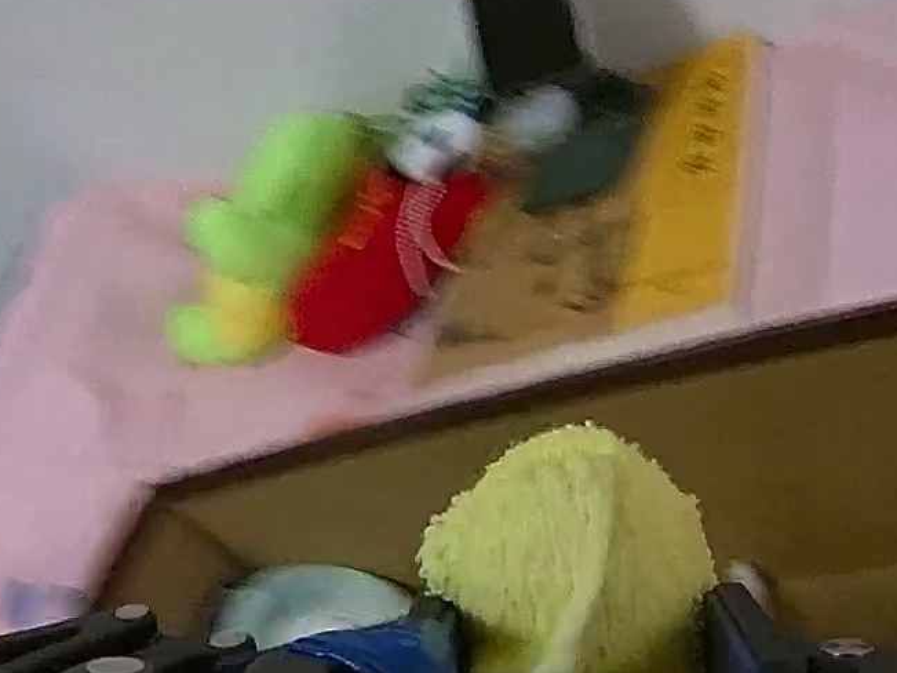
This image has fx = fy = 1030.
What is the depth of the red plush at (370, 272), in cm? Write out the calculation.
Physical span ~ 11.4 cm
Endpoints: (319, 350), (427, 188)
Span in the image = sqrt((427 - 319)**2 + (350 - 188)**2) = 195 px
Distance = focal length * physical span / span in the image = 1030 * 11.4 / 195 = 60.2 cm
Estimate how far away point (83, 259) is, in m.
0.729
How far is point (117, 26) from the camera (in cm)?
67.5
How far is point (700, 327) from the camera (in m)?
0.435
